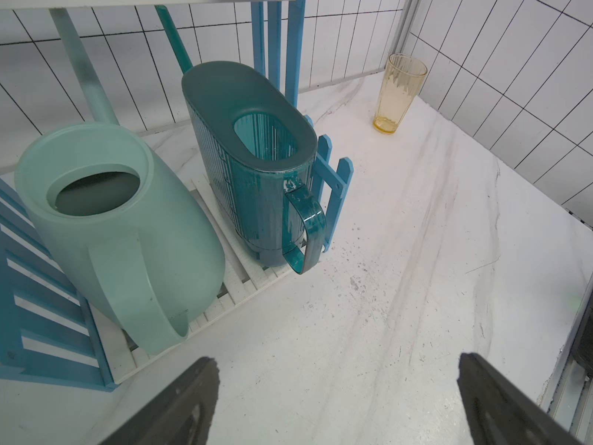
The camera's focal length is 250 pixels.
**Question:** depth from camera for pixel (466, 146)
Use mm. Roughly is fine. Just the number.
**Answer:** 586

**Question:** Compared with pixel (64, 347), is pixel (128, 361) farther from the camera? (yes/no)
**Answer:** Yes

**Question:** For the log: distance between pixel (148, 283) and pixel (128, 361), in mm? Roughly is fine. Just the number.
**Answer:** 150

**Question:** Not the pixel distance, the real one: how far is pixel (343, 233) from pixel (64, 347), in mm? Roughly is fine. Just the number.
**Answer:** 335

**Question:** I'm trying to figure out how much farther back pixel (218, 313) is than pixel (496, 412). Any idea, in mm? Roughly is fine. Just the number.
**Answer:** 244

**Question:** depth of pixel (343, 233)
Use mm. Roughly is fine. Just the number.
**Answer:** 411

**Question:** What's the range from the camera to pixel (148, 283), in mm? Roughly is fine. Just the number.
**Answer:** 184

